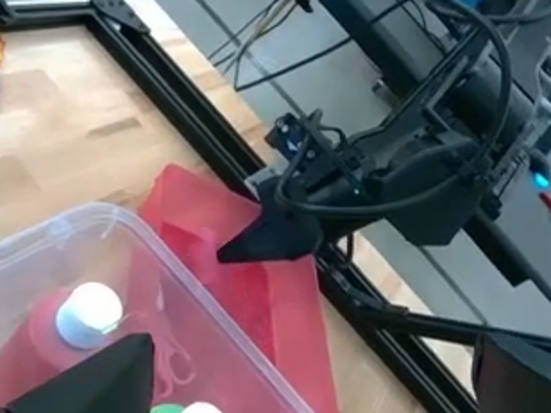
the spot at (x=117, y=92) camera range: 0.696 m
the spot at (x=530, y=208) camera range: 1.292 m
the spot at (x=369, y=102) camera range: 3.686 m
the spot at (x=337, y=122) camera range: 3.196 m
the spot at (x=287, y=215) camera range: 0.444 m
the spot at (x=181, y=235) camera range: 0.614 m
